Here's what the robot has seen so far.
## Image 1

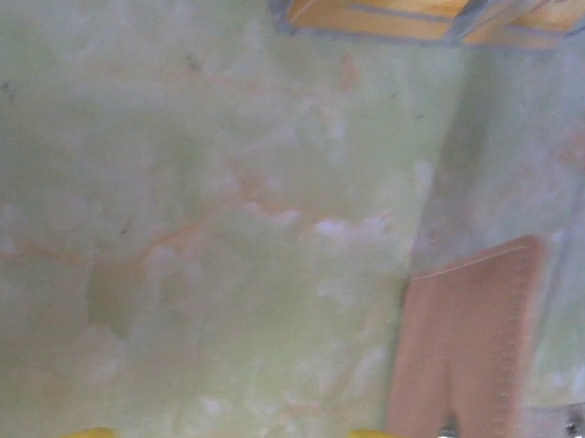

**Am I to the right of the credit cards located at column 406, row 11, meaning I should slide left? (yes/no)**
No.

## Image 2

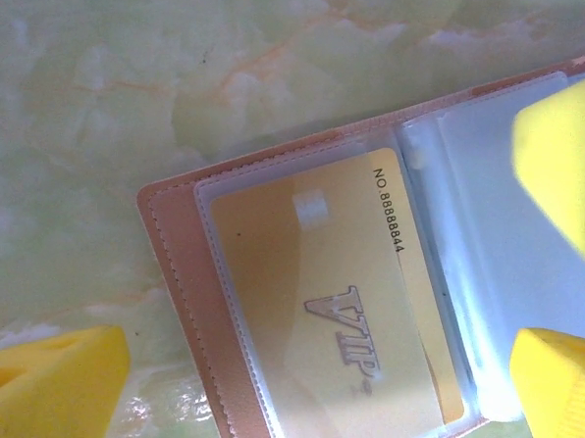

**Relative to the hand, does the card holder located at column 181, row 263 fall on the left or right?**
left

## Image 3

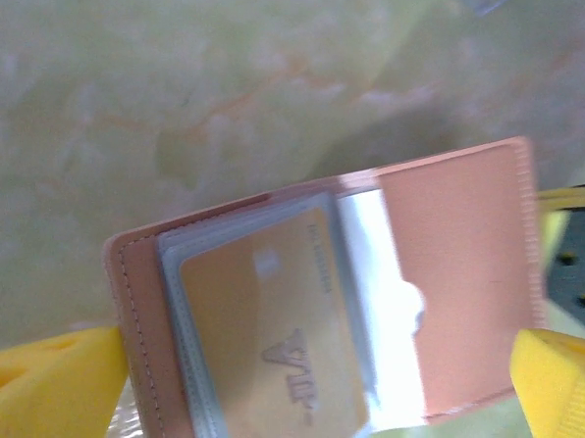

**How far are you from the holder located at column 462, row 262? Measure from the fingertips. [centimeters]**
5.3

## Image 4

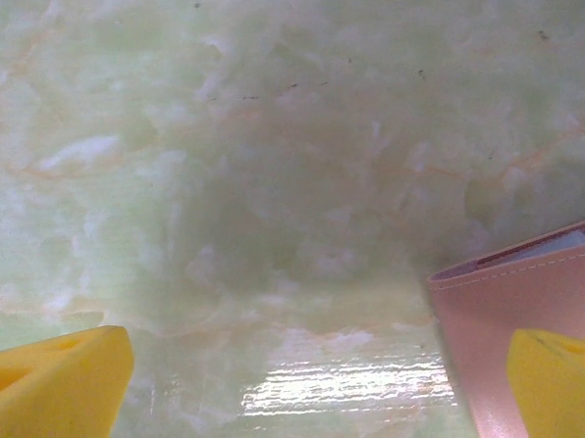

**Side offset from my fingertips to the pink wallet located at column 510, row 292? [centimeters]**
6.5 right

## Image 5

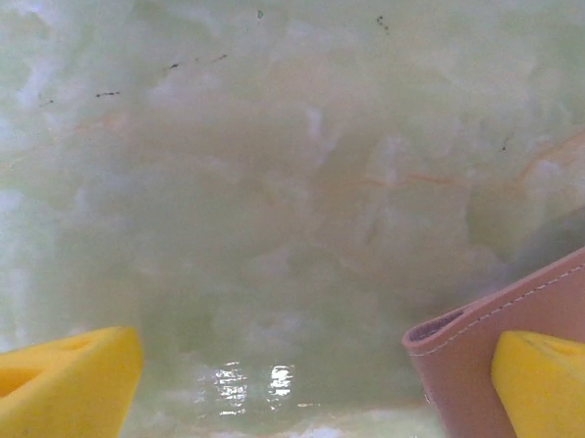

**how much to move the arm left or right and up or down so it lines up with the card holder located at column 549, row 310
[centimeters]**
5.7 right; 0.4 up

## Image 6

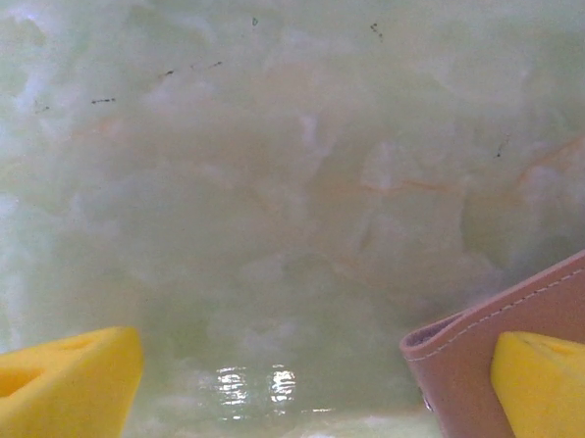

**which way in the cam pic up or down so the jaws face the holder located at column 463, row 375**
down

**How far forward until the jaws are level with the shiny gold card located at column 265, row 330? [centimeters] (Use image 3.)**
0.5

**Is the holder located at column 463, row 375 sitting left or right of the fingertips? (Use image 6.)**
right

